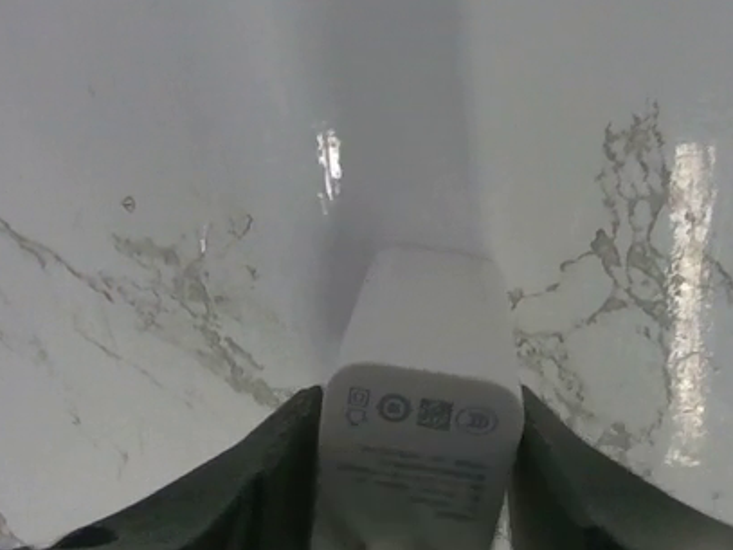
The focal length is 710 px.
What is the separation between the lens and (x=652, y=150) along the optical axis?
0.14m

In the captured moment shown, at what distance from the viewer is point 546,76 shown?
14.0cm

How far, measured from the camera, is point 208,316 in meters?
0.17

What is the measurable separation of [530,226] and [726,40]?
0.171ft

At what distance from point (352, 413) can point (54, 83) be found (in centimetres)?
9.9

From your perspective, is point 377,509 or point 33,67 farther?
point 33,67

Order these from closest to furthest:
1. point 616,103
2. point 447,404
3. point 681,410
point 447,404
point 616,103
point 681,410

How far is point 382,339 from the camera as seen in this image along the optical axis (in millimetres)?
114

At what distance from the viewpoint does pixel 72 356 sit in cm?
17.9

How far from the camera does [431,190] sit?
151mm

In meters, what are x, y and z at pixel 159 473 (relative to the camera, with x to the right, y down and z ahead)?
(-0.055, 0.053, 0.189)

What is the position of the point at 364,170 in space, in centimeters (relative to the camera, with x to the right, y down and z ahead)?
(0.0, -2.2, 15.2)

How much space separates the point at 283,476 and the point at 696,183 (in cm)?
10.2

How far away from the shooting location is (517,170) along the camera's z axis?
14.7cm

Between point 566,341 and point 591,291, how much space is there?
1.4 cm

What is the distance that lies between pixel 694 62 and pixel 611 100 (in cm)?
1.7

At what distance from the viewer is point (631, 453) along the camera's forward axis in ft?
0.55

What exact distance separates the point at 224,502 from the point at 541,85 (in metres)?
0.10

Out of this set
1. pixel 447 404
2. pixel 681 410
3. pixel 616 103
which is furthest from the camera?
pixel 681 410

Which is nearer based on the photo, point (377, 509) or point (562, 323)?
point (377, 509)

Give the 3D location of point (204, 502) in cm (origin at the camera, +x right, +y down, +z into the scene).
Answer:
(-2.0, 2.7, 8.5)

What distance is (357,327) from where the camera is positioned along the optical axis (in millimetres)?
121

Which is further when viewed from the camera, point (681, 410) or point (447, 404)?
point (681, 410)
